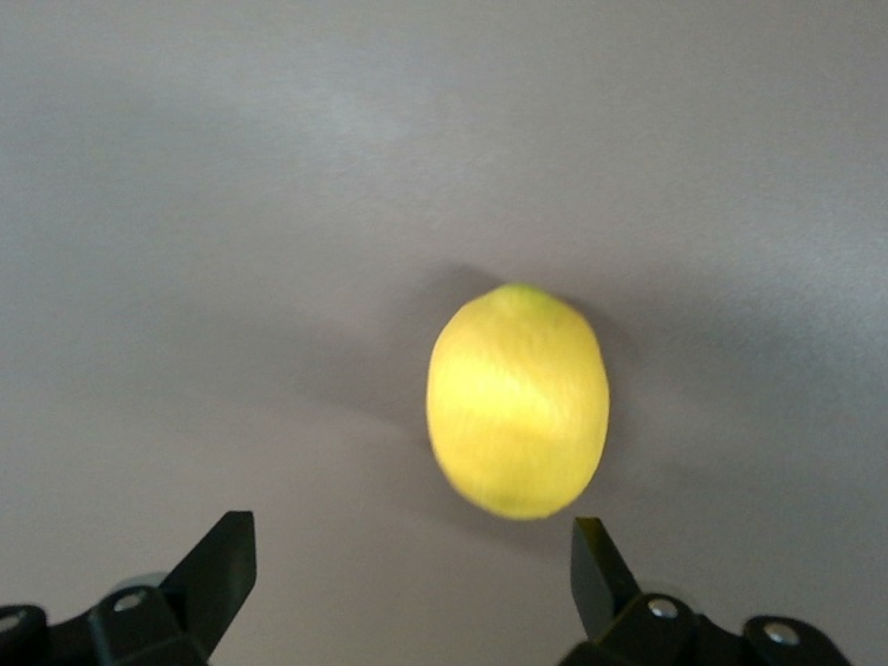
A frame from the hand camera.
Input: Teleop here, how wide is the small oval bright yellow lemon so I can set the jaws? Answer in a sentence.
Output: The estimated width of the small oval bright yellow lemon is 5.8 cm.
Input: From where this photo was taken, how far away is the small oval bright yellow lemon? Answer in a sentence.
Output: The distance from the camera to the small oval bright yellow lemon is 15.8 cm.
